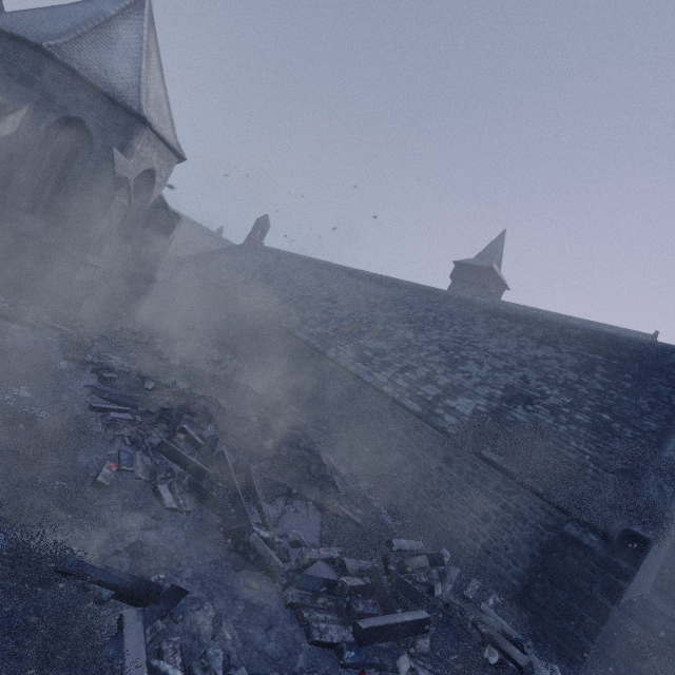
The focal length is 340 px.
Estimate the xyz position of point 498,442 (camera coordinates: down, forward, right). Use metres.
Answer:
(2.79, 8.98, 4.28)

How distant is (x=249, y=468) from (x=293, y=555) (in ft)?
6.41

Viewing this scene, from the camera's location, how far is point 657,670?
27.3 ft

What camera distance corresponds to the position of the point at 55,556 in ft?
12.0

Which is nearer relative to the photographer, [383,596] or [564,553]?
[383,596]

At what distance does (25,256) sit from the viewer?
36.8 feet

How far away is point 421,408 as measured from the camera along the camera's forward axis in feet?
36.9

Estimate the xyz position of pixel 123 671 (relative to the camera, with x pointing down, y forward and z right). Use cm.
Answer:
(325, 328, -208)

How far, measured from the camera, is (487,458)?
9.13m

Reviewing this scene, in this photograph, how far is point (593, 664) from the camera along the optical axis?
706cm

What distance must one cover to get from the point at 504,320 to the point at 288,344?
10829mm

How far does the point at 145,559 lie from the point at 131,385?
18.0 ft

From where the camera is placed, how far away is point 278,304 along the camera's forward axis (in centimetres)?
2209

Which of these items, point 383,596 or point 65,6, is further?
point 65,6

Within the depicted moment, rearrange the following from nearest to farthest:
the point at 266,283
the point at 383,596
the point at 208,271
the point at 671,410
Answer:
1. the point at 383,596
2. the point at 671,410
3. the point at 266,283
4. the point at 208,271

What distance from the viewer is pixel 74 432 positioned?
19.9 feet

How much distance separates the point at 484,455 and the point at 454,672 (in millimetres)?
4839

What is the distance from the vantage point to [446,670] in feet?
16.5

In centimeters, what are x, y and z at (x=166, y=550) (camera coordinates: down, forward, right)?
(316, 502, -255)

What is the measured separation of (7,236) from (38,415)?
839 cm

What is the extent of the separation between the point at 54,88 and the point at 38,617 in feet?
45.3

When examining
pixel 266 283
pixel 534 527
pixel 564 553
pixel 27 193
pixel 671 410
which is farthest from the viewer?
pixel 266 283

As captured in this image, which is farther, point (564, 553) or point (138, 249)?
point (138, 249)
